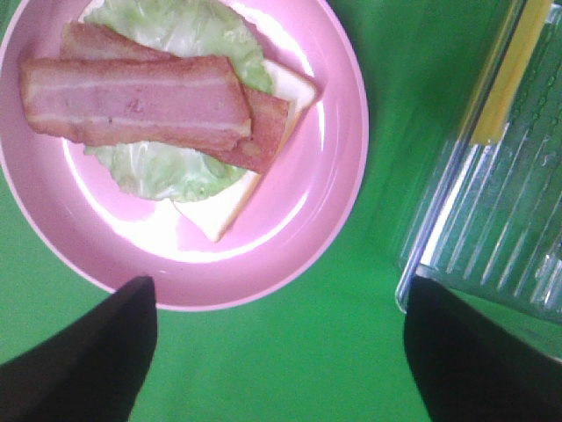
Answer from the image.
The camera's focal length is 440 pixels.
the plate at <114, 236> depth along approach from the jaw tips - 5.8 inches
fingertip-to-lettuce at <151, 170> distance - 6.0 inches
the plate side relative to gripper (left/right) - Left
